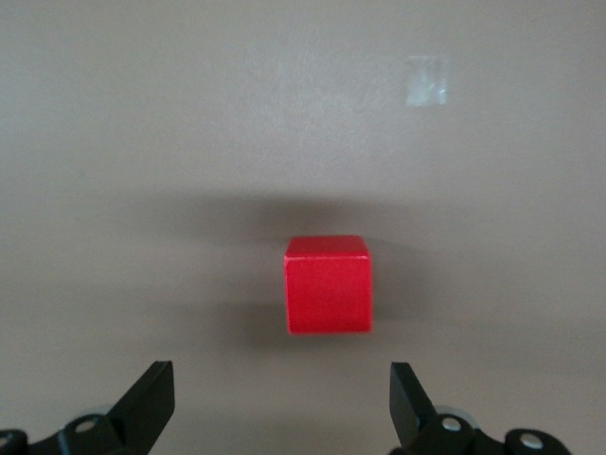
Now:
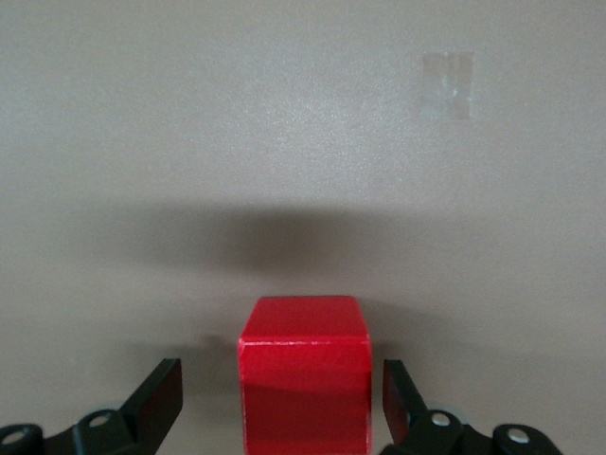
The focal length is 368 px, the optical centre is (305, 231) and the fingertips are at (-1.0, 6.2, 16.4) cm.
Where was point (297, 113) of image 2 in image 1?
[318, 103]
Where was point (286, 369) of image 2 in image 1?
[315, 276]
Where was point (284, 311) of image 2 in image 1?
[312, 243]
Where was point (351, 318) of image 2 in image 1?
[358, 246]
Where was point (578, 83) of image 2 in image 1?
[524, 77]
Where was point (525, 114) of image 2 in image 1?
[486, 100]
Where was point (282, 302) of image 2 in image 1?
[309, 239]
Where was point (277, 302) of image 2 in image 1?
[306, 239]
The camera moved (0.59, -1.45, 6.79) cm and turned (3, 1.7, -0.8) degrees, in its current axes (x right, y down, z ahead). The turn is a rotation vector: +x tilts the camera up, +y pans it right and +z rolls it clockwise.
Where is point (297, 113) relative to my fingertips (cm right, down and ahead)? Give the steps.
Match in image 1: (318, 103)
Lens distortion: small
Without the rotation = (318, 103) rotated by (-3, -1.7, 0.8) degrees = (309, 124)
Parallax in x = 309 − 297 = 12 px
Pixels from centre = 309 − 305 = 4 px
Depth = (focal length × move right − pixels from centre × move ahead) ÷ parallax = (368 × 0.59 − 4 × 6.79) ÷ 12 = (217.12 − 27.16) ÷ 12 = 189.96 ÷ 12 = 15.8 cm
Right of the camera = (x − centre x) × depth ÷ focal length = (297 − 305) × 15.8 ÷ 368 = -0.3 cm
Down from the camera = (y − centre y) × depth ÷ focal length = (113 − 231) × 15.8 ÷ 368 = -5.1 cm
From the fingertips = (right, down, depth) − fingertips = (-0.3, -5.1, 15.8) − (-1.0, 6.2, 16.4) = (0.7, -11.3, -0.6) cm
Would the fingertips close on that exact spot? no
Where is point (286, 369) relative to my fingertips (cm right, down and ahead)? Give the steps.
Match in image 1: (315, 276)
Lens distortion: small
Without the rotation = (315, 276) rotated by (-3, -1.7, 0.8) degrees = (303, 296)
Parallax in y = 296 − 369 = -73 px
Pixels from centre = 296 − 231 = 65 px
Depth = (focal length × move down − pixels from centre × move ahead) ÷ parallax = (368 × (-1.45) − 65 × 6.79) ÷ (-73) = (-533.6 − 441.35) ÷ (-73) = -974.95 ÷ (-73) = 13.4 cm
Right of the camera = (x − centre x) × depth ÷ focal length = (286 − 305) × 13.4 ÷ 368 = -0.7 cm
Down from the camera = (y − centre y) × depth ÷ focal length = (369 − 231) × 13.4 ÷ 368 = 5.0 cm
From the fingertips = (right, down, depth) − fingertips = (-0.7, 5.0, 13.4) − (-1.0, 6.2, 16.4) = (0.3, -1.2, -3.0) cm
Would the fingertips close on that exact spot? maybe
